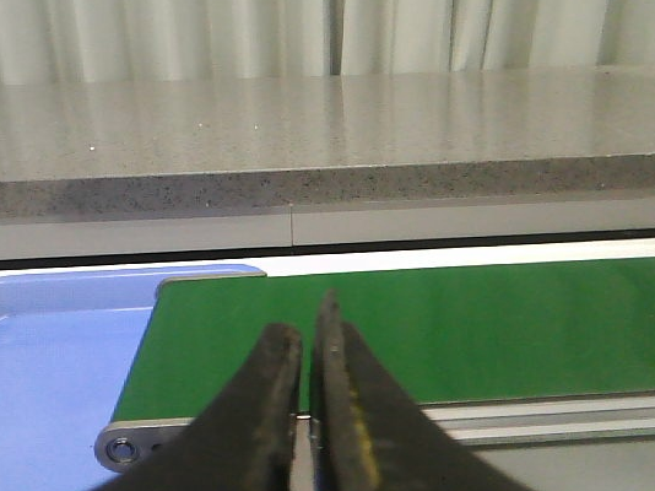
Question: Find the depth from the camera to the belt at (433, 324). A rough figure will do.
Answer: ~38 centimeters

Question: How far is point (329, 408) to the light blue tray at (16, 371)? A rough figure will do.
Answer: ~44 centimeters

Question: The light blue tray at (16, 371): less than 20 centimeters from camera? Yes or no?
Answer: no

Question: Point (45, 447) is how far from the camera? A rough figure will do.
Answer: ~38 centimeters

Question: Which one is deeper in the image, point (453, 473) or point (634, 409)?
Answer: point (634, 409)

